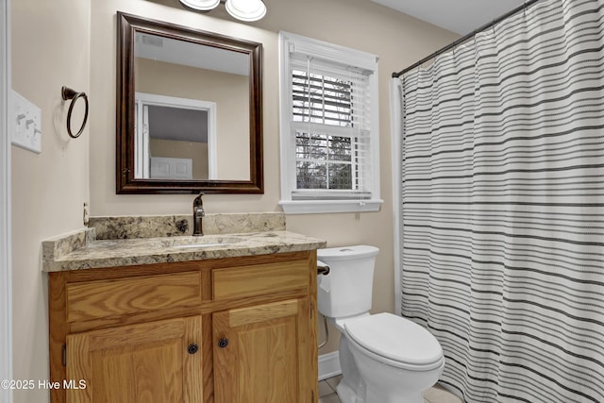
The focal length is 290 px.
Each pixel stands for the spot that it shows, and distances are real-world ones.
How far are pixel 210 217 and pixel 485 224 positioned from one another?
1.46 meters

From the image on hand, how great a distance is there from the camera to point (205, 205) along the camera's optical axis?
1.58 m

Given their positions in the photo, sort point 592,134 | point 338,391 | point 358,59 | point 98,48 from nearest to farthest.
1. point 592,134
2. point 98,48
3. point 338,391
4. point 358,59

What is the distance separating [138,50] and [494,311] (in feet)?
7.40

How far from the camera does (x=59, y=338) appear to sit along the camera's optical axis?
0.90 metres

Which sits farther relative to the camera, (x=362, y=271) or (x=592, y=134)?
(x=362, y=271)

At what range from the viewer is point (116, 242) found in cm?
130

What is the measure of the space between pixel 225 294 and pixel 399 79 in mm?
1950

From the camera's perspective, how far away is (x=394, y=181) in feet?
7.11

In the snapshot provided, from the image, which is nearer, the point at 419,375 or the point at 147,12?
the point at 419,375

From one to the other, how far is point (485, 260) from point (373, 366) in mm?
810

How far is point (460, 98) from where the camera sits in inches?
67.4

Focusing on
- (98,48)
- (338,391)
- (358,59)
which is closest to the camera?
(98,48)

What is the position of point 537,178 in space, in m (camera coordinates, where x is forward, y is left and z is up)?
(1.33, -1.08, 0.10)

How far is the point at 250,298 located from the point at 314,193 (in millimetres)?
905

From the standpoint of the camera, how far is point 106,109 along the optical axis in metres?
1.39

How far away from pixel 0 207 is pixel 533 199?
187 centimetres

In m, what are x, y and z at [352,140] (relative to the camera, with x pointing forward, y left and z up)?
(2.07, -0.36, 0.44)

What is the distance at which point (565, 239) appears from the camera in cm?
122

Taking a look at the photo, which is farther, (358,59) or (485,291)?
(358,59)

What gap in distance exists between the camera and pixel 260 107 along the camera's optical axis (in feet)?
5.53

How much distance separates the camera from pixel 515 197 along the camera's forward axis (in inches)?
55.1

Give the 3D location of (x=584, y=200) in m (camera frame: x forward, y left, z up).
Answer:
(1.16, -1.13, 0.00)
